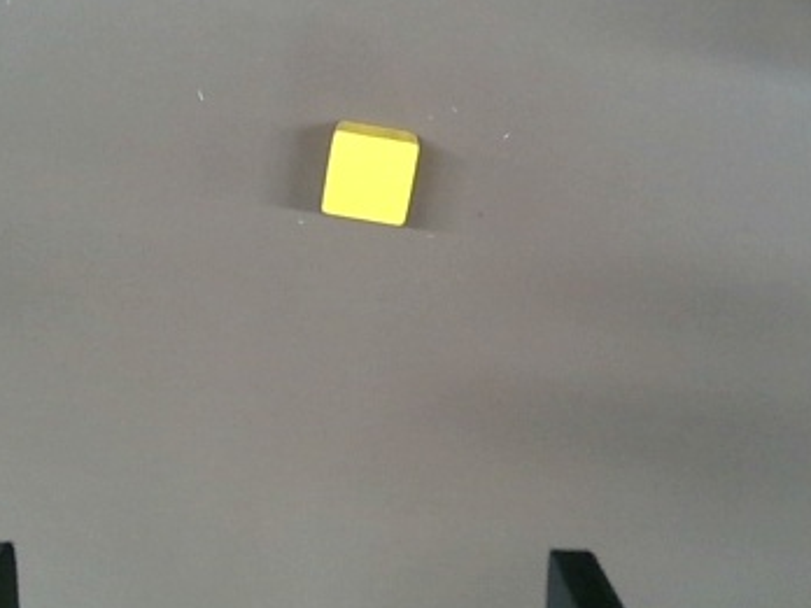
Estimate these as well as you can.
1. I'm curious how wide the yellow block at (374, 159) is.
1.9 inches
